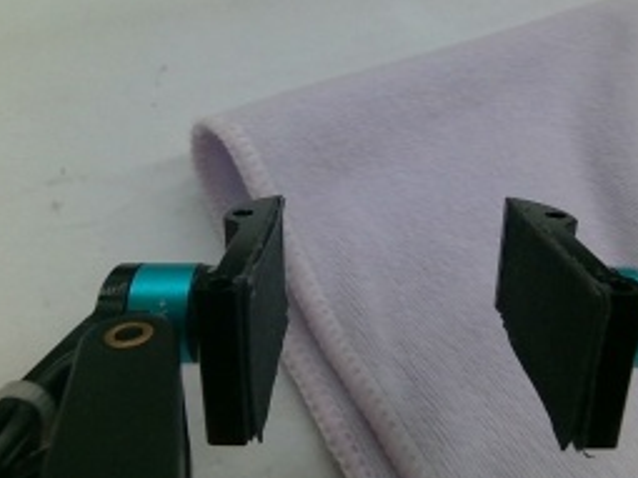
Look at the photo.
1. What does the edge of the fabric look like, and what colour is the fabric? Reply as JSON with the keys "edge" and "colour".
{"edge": "stitched hem", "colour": "pale lilac"}
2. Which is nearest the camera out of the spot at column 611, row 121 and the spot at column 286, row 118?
The spot at column 286, row 118.
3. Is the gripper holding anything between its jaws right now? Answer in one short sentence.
No, its jaws are open and nothing is gripped between them.
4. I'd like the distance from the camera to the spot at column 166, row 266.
3.4 in.
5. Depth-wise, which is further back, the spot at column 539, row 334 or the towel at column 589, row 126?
The towel at column 589, row 126.
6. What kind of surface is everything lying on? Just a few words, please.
A plain, whitish flat surface
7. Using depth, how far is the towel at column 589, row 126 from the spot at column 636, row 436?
4.3 in.
